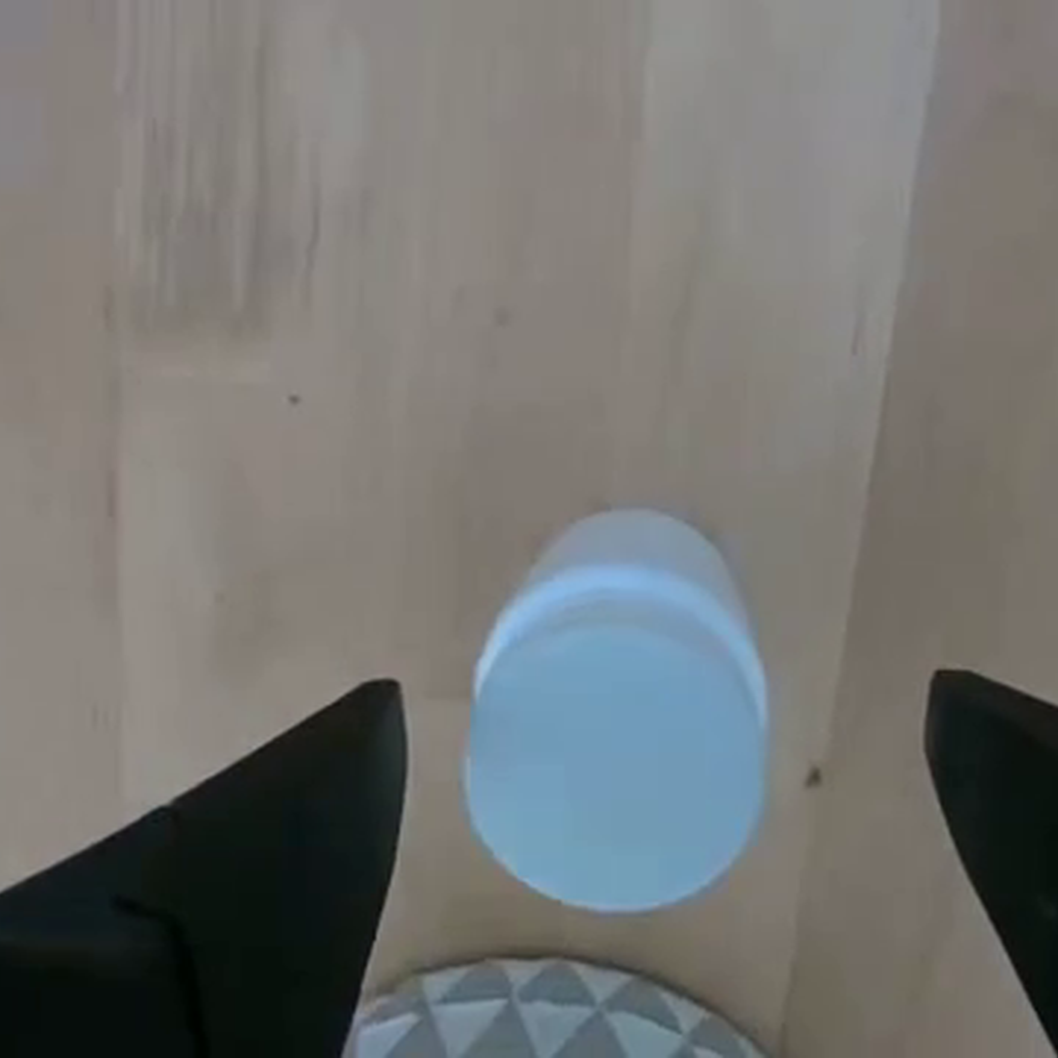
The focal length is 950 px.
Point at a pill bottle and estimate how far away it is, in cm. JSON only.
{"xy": [618, 706], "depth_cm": 11.1}
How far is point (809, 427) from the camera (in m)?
0.17
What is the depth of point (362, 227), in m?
0.17
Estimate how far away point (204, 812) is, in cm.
7.3
